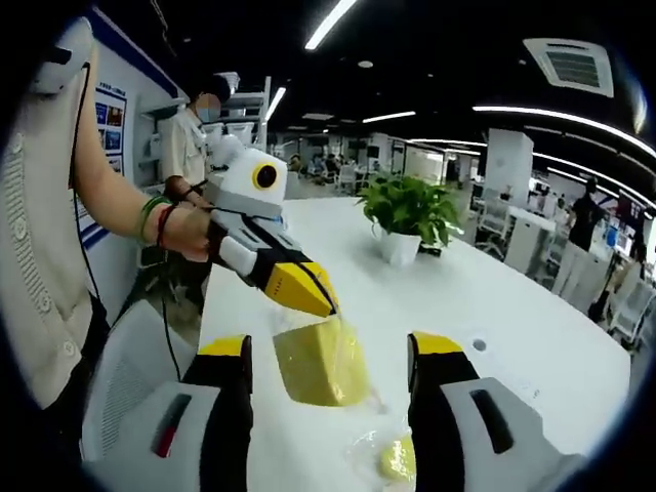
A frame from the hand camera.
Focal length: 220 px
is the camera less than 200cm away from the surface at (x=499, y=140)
No.
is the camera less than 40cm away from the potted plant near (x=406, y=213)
No.
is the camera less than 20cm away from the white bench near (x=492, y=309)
No.
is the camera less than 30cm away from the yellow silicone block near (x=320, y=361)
Yes.
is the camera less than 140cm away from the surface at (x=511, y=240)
No.
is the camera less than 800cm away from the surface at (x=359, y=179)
Yes.
